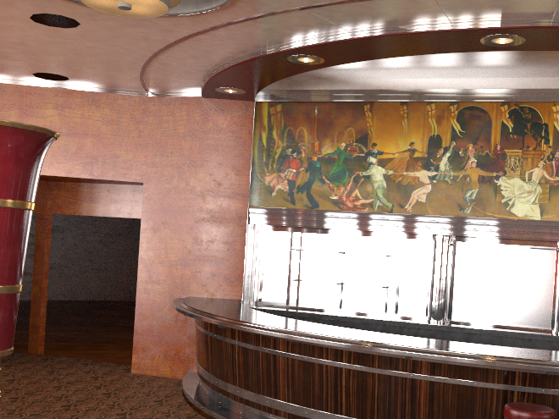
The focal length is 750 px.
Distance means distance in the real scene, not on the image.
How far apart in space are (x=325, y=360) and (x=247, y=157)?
3.85 metres

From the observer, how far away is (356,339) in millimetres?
5964

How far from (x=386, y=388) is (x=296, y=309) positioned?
341 cm

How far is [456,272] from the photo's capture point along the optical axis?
8803 millimetres

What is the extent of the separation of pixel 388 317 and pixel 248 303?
182cm

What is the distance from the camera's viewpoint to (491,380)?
5.58m

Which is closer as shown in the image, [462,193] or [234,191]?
[462,193]

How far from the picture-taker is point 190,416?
738 centimetres

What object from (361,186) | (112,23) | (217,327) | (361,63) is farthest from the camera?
(361,186)

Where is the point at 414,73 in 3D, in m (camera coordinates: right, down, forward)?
(1.54, -1.54, 8.60)

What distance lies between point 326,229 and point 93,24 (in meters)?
3.89

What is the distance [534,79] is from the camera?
8399mm

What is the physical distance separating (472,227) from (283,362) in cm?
315

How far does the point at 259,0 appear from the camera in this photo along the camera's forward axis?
5.81 metres

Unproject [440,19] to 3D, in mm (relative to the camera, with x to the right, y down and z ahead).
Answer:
(1263, -1487, 5938)

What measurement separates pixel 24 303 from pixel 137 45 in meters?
12.6

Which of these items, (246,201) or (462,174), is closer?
(462,174)

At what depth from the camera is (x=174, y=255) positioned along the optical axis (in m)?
9.49

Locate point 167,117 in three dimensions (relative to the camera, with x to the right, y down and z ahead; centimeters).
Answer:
(-142, -117, 966)

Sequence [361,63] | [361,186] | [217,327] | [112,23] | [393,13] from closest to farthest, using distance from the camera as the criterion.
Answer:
[393,13] → [112,23] → [217,327] → [361,63] → [361,186]

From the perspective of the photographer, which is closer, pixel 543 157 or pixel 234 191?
pixel 543 157

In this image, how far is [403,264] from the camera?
29.6 ft

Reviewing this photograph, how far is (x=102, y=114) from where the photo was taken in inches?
381
